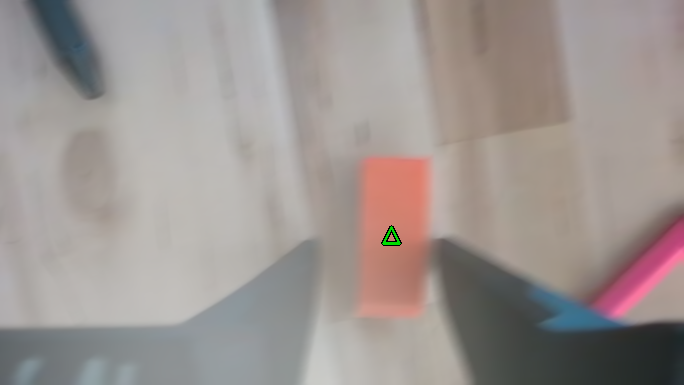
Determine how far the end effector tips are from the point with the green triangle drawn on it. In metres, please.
0.021 m
